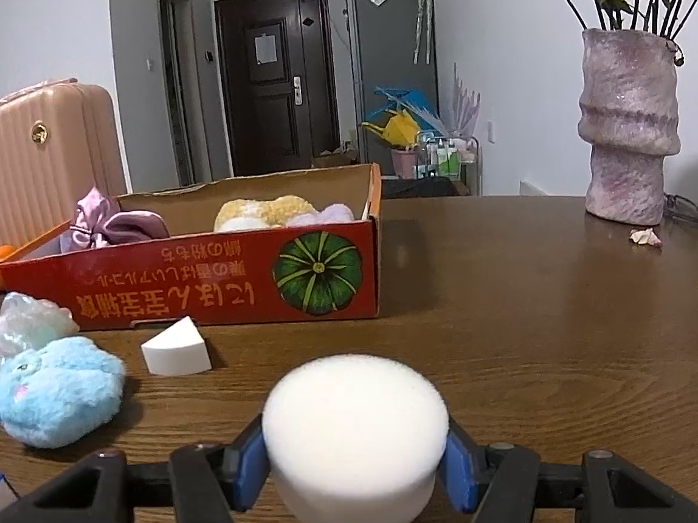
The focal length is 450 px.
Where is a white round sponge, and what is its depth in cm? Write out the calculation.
Pixel: (355, 429)
Edge pixels: (266, 447), (444, 447)
Size in pixels = 444 - 266 = 178 px
Actual size ≈ 4.6 cm
Distance = focal length × actual size / size in pixels = 450 × 4.6 / 178 = 11.6 cm
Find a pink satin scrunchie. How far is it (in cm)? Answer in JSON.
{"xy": [102, 223], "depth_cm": 34.5}
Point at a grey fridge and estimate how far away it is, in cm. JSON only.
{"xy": [382, 31], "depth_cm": 252.7}
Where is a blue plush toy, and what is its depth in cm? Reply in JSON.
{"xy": [55, 393], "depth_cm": 19.7}
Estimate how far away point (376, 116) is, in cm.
266.1
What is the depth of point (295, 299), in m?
0.307
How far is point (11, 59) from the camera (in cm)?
200.6
